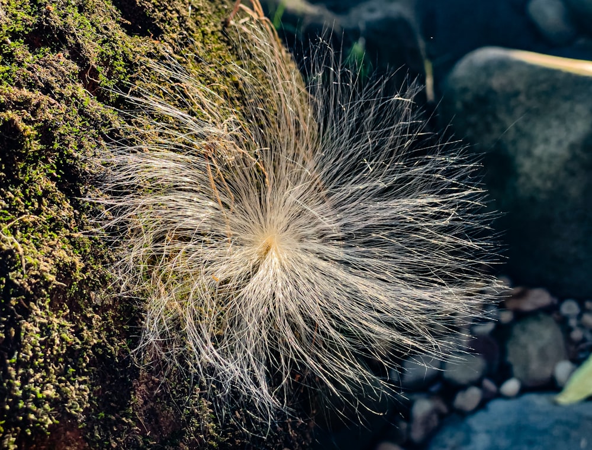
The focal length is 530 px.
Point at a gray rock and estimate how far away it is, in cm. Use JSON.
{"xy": [535, 349], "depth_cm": 17.5}
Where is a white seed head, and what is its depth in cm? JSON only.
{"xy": [292, 227], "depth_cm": 14.3}
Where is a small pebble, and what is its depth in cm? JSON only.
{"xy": [529, 300], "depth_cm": 18.1}
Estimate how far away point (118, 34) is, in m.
0.131
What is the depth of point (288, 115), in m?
0.146
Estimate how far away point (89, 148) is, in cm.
12.2
